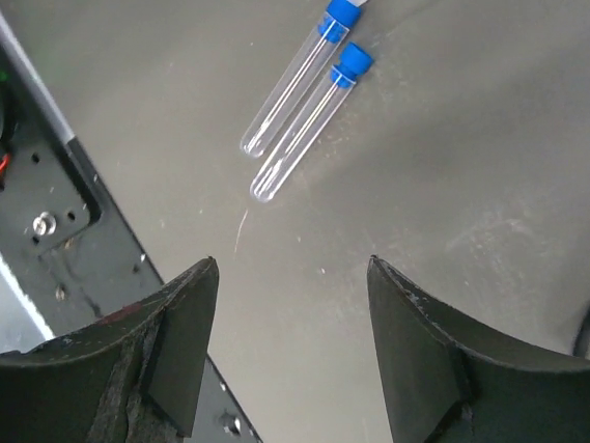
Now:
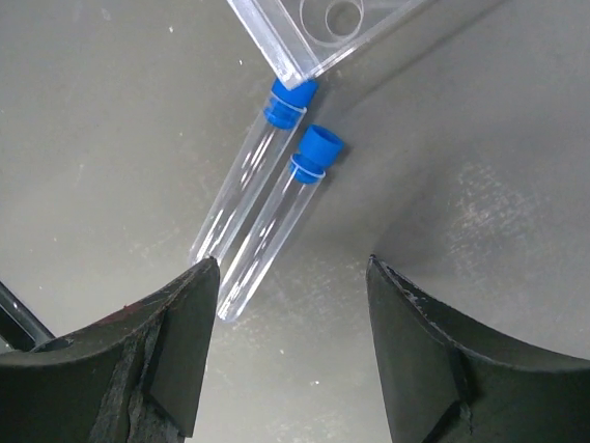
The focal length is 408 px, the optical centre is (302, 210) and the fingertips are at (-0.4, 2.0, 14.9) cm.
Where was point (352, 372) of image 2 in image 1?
[352, 266]
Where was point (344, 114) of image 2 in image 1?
[378, 38]
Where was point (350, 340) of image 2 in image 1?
[356, 234]
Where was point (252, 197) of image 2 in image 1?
[297, 97]
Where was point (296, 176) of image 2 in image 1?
[334, 81]
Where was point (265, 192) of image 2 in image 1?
[308, 94]
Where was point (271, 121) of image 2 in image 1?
[322, 34]
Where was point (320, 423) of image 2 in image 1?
[320, 310]
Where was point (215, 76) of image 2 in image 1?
out of view
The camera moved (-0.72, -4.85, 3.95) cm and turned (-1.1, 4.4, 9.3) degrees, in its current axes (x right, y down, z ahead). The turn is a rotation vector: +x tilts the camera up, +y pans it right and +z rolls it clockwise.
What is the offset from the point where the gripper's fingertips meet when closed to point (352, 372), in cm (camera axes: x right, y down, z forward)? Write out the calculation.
In image 1: (352, 266)
Lens distortion: small
Corrected for the turn = (352, 266) rotated by (1.1, -4.4, -9.3) degrees = (328, 251)
Shift in y = 251 - 372 = -121 px
Pixels from centre = 251 - 210 = 41 px
Depth = (focal length * move down - pixels from centre * move ahead) / shift = (408 * (-4.85) - 41 * 3.95) / (-121) = (-1978.8 - 161.95) / (-121) = -2140.75 / (-121) = 17.7 cm
Right of the camera = (x - centre x) * depth / focal length = (352 - 302) * 17.7 / 408 = 2.2 cm
Down from the camera = (y - centre y) * depth / focal length = (372 - 210) * 17.7 / 408 = 7.0 cm
From the fingertips = (right, down, depth) - fingertips = (2.2, 7.0, 17.7) - (-0.4, 2.0, 14.9) = (2.6, 5.0, 2.8) cm
Between the fingers? no
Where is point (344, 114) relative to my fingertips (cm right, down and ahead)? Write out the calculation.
In image 1: (378, 38)
Lens distortion: small
Corrected for the turn = (378, 38) rotated by (1.1, -4.4, -9.3) degrees = (317, 23)
Shift in y = 23 - 114 = -91 px
Pixels from centre = 23 - 210 = -187 px
Depth = (focal length * move down - pixels from centre * move ahead) / shift = (408 * (-4.85) - (-187) * 3.95) / (-91) = (-1978.8 - (-738.65)) / (-91) = -1240.15 / (-91) = 13.6 cm
Right of the camera = (x - centre x) * depth / focal length = (344 - 302) * 13.6 / 408 = 1.4 cm
Down from the camera = (y - centre y) * depth / focal length = (114 - 210) * 13.6 / 408 = -3.2 cm
From the fingertips = (right, down, depth) - fingertips = (1.4, -3.2, 13.6) - (-0.4, 2.0, 14.9) = (1.8, -5.2, -1.3) cm
Between the fingers? no
